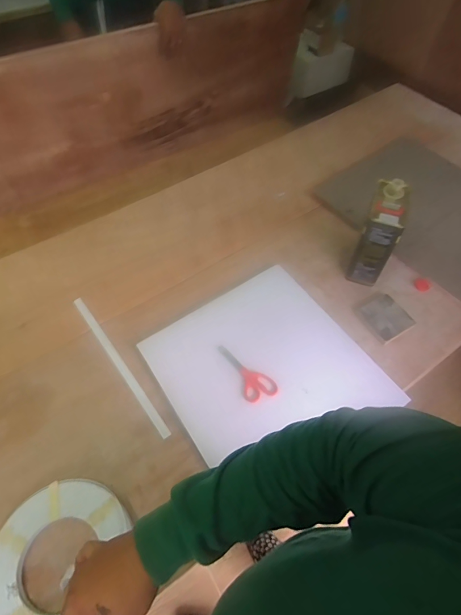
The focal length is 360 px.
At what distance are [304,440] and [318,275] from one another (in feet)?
2.307

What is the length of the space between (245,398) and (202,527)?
1.587 feet

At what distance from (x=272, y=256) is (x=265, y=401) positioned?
1.541 ft

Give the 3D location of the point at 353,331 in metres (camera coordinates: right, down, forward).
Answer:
(0.331, 0.063, 0.949)

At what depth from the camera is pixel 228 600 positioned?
0.360 m

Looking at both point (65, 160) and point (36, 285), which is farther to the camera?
point (65, 160)

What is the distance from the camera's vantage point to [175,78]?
148.9 cm

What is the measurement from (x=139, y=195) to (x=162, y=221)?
878 mm

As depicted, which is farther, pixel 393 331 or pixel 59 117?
pixel 59 117

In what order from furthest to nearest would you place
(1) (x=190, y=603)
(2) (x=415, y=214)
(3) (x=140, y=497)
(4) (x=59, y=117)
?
(4) (x=59, y=117), (1) (x=190, y=603), (2) (x=415, y=214), (3) (x=140, y=497)

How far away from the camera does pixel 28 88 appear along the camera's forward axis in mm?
1391

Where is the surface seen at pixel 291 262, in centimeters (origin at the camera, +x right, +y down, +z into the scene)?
(18.7, -13.8, 108.5)

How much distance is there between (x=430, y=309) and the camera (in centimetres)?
93.9

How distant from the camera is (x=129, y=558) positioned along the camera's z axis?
1.243 ft

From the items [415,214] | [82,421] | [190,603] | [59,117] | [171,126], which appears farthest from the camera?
[171,126]

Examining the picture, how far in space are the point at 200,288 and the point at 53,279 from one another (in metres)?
0.429

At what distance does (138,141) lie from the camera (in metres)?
1.751

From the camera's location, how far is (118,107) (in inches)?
61.96

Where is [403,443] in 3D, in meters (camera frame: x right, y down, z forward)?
(0.151, 0.118, 0.309)

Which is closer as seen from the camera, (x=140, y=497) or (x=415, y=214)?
(x=140, y=497)

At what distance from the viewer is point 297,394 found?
2.744 feet

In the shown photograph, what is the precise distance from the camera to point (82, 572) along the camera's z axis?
0.377 m

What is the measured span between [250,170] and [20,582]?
53.01 inches
